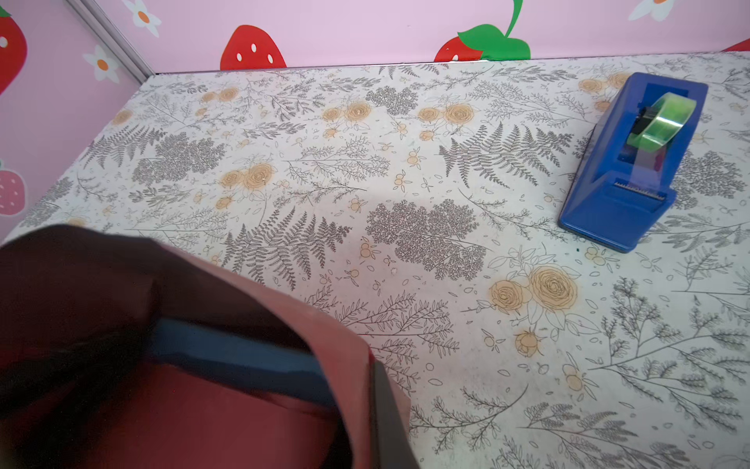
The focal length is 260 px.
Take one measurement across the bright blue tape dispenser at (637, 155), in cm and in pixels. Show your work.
Actual size ≈ 16.1 cm
Edge pixels: (603, 244), (668, 77)
Size in the image = sqrt((668 - 603)^2 + (244 - 77)^2) = 179 px
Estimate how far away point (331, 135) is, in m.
0.386
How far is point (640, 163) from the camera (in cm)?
21.2
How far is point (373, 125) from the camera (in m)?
0.382
